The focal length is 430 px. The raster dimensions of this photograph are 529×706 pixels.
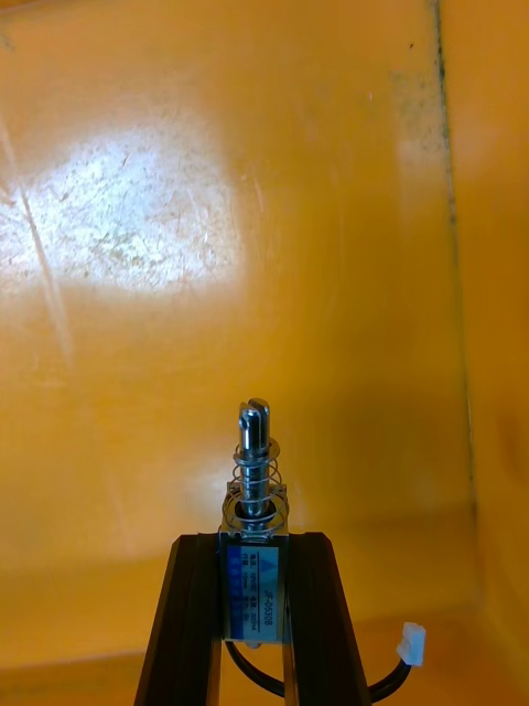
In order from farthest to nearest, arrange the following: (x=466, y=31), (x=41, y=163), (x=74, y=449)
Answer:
1. (x=74, y=449)
2. (x=41, y=163)
3. (x=466, y=31)

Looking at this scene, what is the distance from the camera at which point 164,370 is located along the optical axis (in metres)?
0.172

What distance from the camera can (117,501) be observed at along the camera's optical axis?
0.615 feet

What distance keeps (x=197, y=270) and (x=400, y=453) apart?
0.363ft

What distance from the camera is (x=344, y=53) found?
144mm

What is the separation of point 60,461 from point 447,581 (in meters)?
0.180

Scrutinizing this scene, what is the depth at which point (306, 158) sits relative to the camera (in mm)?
152

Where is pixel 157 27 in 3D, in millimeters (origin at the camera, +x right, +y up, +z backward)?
(-32, 105, -143)

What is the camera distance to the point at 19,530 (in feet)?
0.632

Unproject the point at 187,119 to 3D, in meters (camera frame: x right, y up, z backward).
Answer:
(-0.023, 0.077, -0.150)

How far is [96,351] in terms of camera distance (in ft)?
0.561

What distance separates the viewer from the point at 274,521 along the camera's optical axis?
9.4 cm

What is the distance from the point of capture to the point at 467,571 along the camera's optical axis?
19.2 centimetres

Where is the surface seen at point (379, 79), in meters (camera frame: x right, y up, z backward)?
(0.043, 0.089, -0.145)

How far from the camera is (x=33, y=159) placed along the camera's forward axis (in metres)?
0.154

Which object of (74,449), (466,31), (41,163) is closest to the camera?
(466,31)

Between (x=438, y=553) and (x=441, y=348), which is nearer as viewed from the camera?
(x=441, y=348)

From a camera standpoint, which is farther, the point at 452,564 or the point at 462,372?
the point at 452,564

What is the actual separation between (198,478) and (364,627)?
10.7 centimetres

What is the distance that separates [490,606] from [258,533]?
160mm

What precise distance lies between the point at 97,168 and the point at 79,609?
0.197 metres

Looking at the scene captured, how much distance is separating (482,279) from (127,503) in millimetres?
167
